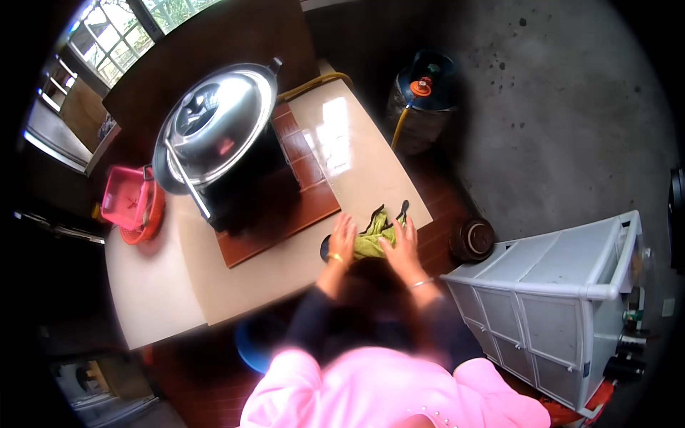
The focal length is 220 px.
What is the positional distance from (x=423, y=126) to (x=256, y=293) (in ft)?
3.185

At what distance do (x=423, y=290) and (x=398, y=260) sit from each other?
84mm

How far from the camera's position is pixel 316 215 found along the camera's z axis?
1.998 ft

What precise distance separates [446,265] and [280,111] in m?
1.180

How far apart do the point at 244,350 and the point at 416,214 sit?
0.981 m

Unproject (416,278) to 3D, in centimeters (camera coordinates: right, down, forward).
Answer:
(13.0, 12.1, 42.3)

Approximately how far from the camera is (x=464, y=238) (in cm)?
101.0

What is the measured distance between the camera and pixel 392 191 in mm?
638

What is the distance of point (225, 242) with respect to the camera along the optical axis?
594 mm

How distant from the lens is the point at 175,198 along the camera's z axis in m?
0.603

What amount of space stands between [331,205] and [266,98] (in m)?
0.339

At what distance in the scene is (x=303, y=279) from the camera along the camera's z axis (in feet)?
1.984

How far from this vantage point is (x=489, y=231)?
3.198 ft

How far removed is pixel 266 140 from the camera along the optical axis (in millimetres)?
557

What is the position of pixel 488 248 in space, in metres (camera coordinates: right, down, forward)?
(0.702, 0.155, 0.965)

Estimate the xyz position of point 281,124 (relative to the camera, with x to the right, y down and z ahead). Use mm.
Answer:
(-247, -327, 685)

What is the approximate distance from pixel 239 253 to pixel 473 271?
996 millimetres

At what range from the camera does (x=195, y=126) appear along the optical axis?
1.207 feet
